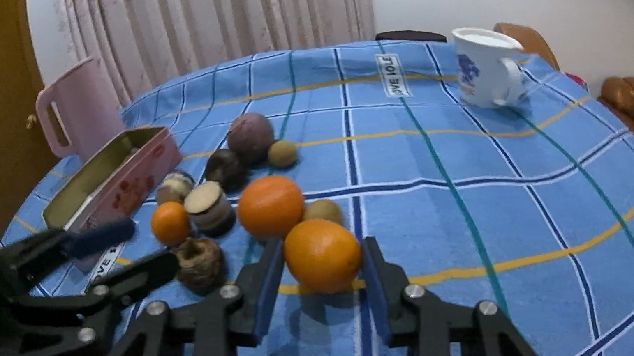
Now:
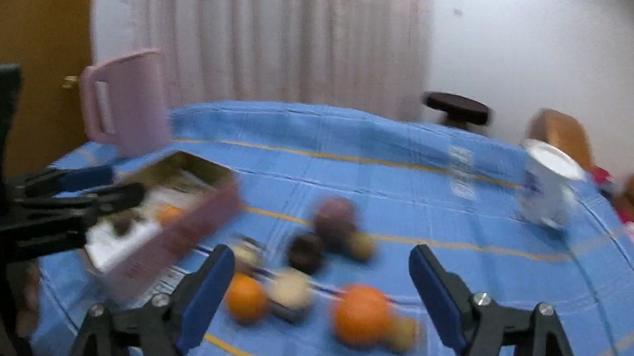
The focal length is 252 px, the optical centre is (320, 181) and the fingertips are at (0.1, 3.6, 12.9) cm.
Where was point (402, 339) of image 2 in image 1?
[322, 219]
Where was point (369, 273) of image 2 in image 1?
[293, 175]
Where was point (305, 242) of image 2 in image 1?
[221, 158]
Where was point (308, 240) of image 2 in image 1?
[223, 156]
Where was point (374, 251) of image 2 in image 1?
[299, 157]
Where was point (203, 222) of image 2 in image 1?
[147, 176]
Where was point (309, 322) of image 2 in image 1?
[234, 229]
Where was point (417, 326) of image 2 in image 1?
[338, 207]
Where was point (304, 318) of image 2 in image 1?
[229, 227]
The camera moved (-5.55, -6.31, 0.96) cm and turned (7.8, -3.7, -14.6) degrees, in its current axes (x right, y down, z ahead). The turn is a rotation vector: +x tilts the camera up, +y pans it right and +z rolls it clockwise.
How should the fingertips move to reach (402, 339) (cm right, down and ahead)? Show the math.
Match in image 1: (322, 219)
Lens distortion: too large to triangulate
Depth by eye ≈ 14.2 cm
Right of the camera ≈ 5.7 cm
Down from the camera ≈ 10.9 cm
From the fingertips = (right, down, depth) - fingertips = (5.7, 10.9, 14.2) - (0.1, 3.6, 12.9) = (5.6, 7.3, 1.3) cm
Between the fingers? no
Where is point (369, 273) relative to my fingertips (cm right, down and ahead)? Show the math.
Match in image 1: (293, 175)
Lens distortion: too large to triangulate
Depth by eye ≈ 21.5 cm
Right of the camera ≈ 4.5 cm
Down from the camera ≈ 8.4 cm
From the fingertips = (right, down, depth) - fingertips = (4.5, 8.4, 21.5) - (0.1, 3.6, 12.9) = (4.4, 4.8, 8.6) cm
Between the fingers? no
